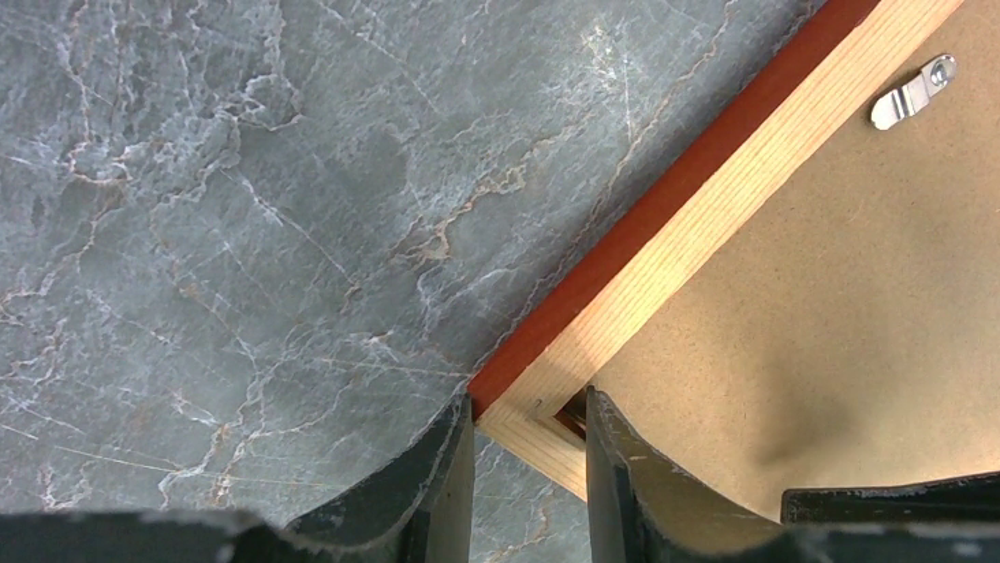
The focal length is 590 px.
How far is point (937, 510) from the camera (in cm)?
14.4
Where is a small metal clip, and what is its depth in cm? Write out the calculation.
Pixel: (906, 99)
Opposite edges: (873, 123), (956, 63)
Apparent size = √((956 − 873)² + (123 − 63)²) = 102 px
Physical size ≈ 2.4 cm
Distance = focal length × physical size ÷ apparent size = 590 × 2.4 ÷ 102 = 13.9 cm
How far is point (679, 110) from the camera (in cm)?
13.6
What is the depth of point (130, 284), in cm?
12.7
